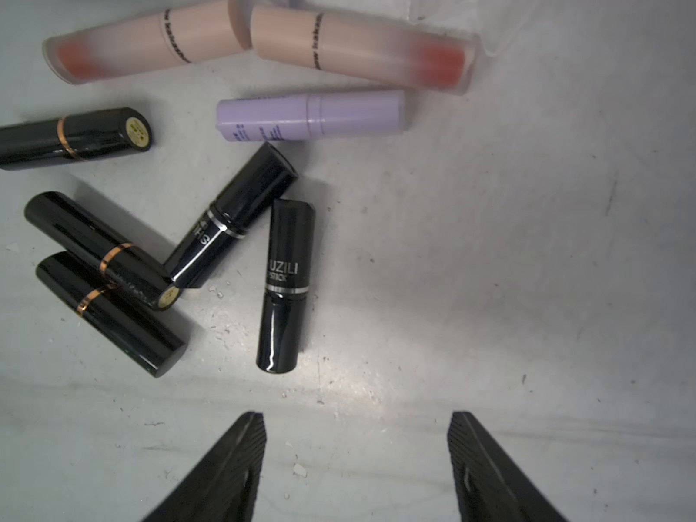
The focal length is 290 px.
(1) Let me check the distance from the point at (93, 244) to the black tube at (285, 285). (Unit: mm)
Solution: 100
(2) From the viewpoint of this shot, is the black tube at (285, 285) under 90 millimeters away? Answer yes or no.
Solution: No
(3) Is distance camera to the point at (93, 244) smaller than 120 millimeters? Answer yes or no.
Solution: No
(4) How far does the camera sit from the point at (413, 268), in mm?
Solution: 141
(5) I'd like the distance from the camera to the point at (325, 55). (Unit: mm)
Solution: 122
